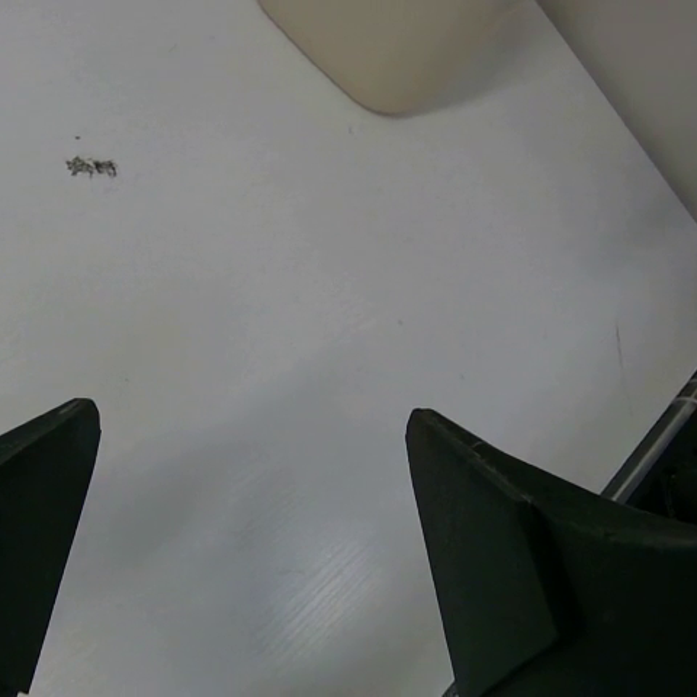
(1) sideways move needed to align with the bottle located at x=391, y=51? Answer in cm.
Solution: Looks like 9.1 cm right.
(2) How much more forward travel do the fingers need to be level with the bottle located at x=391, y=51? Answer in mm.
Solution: 363 mm.
